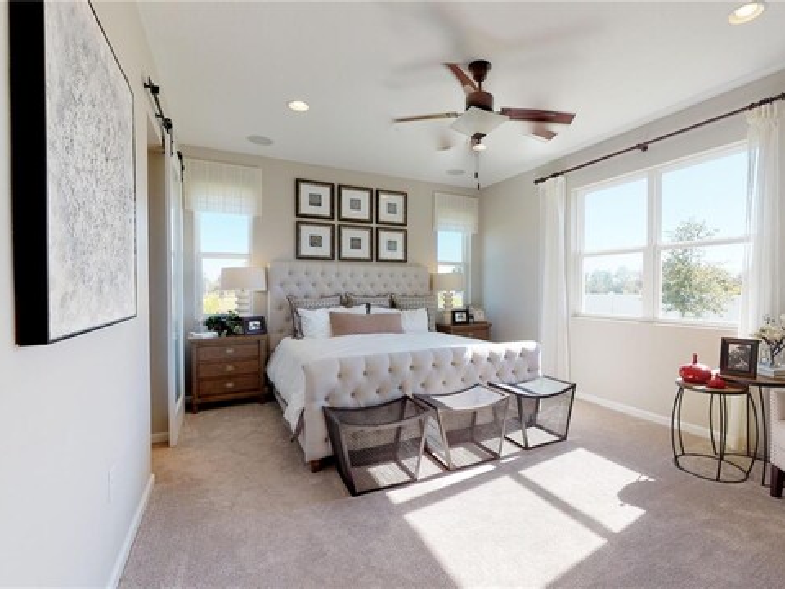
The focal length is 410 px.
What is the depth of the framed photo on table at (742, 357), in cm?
263.7
